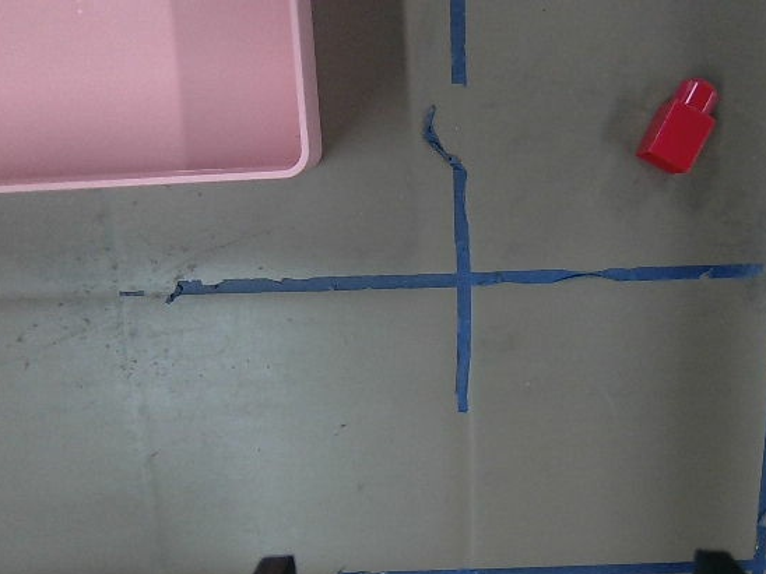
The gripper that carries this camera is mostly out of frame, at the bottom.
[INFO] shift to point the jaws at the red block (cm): right by 14.3 and up by 16.4
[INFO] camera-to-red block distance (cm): 42.6
